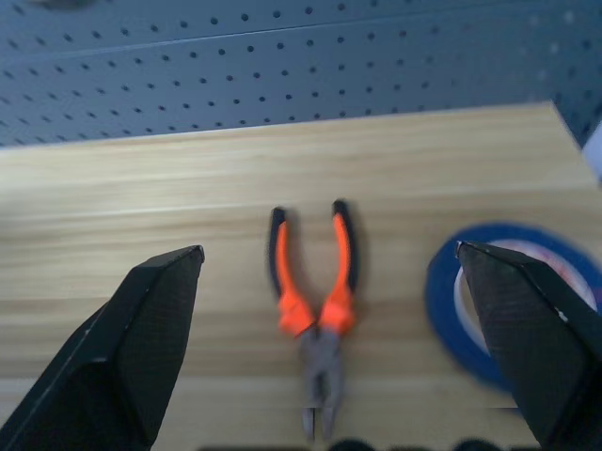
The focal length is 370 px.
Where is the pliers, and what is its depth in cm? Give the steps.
Location: (318, 337)
Endpoints: (280, 326), (353, 316)
Size in pixels = sqrt((353 - 280)^2 + (326 - 316)^2) = 74 px
True size: about 4.6 cm
Distance = focal length * true size / size in pixels = 370 * 4.6 / 74 = 23.0 cm
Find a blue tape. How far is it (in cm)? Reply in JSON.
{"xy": [444, 267], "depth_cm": 24.7}
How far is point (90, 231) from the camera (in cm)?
30.1
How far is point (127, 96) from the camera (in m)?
0.345
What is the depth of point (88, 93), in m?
0.343
